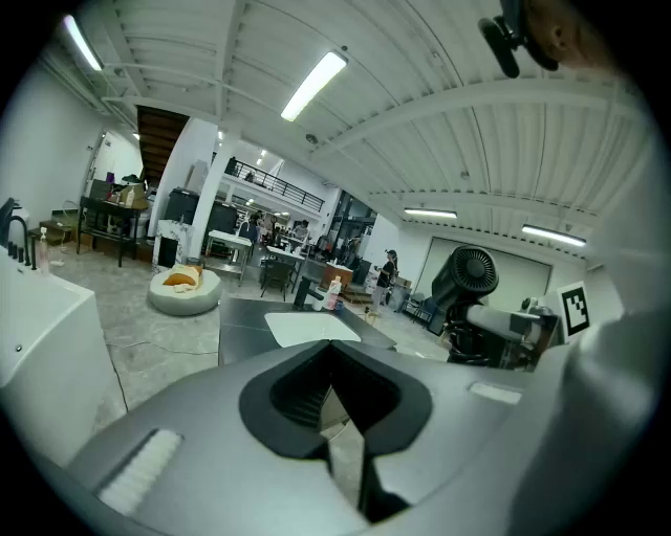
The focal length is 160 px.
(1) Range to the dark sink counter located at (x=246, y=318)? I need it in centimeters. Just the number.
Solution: 57.8
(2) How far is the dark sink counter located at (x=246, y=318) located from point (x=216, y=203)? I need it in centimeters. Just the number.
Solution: 279.8
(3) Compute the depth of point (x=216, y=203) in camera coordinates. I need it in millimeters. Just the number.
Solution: 2338
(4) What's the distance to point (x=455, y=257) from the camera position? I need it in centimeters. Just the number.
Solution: 16.9
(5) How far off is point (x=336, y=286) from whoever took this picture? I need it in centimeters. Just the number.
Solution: 95.9
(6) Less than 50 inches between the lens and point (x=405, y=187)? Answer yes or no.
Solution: no
